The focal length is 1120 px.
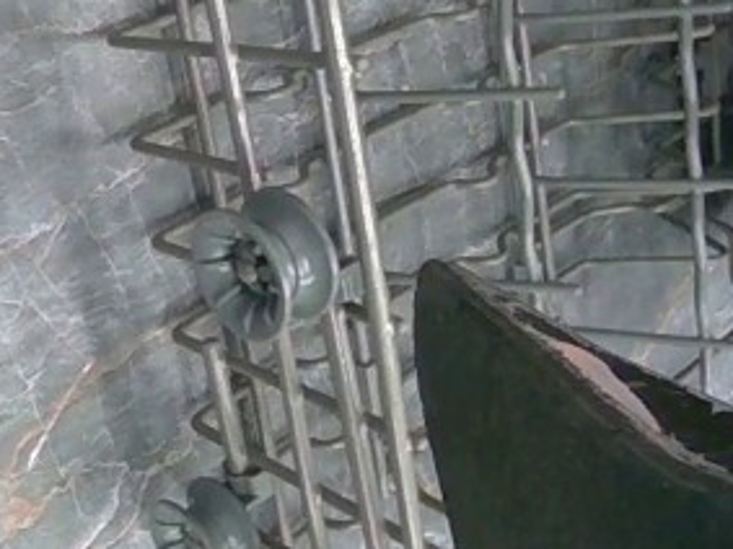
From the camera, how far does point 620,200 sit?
479 millimetres

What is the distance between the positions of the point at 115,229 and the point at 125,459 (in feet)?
0.224

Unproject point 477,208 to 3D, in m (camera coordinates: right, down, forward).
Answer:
(0.037, -0.024, 0.414)

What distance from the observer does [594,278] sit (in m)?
0.477

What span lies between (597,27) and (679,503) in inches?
14.90

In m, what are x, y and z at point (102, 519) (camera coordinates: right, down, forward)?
(-0.076, 0.070, 0.320)

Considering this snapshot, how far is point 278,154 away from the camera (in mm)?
339

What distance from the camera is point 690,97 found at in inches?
19.00

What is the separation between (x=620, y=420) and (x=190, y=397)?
0.812 feet

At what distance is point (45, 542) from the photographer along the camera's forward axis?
0.307 m

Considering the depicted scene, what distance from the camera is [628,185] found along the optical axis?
472 mm

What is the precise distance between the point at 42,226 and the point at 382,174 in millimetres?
128

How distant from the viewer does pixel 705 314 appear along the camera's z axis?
0.540 metres

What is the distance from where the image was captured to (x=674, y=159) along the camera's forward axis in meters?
0.501

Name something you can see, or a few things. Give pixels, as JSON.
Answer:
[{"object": "rack", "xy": [291, 40]}]
